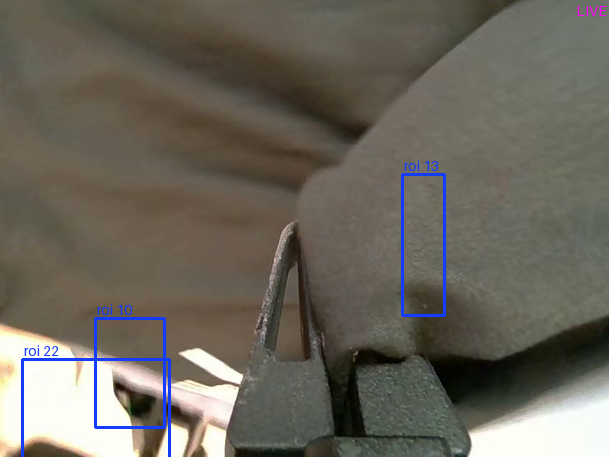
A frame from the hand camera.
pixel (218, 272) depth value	9.6 in
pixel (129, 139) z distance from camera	8.8 in
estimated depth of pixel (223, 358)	10.4 in
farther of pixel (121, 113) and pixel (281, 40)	Pixel (121, 113)
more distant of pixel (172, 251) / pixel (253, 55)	Pixel (172, 251)
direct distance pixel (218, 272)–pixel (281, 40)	5.2 in
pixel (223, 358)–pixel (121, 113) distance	6.3 in
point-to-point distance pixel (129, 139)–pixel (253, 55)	3.4 in
